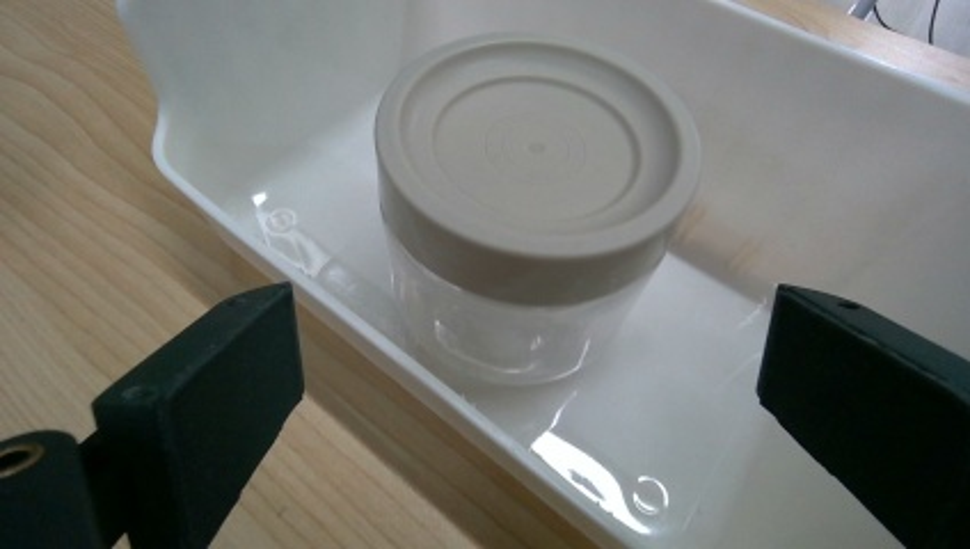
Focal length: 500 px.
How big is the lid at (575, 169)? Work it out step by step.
Physical size: about 7.2 cm
Edge pixels: (380, 169), (696, 169)
Apparent size = 696 - 380 = 316 px
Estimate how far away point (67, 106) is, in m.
0.245
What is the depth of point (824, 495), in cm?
16.4
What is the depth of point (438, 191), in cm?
11.0
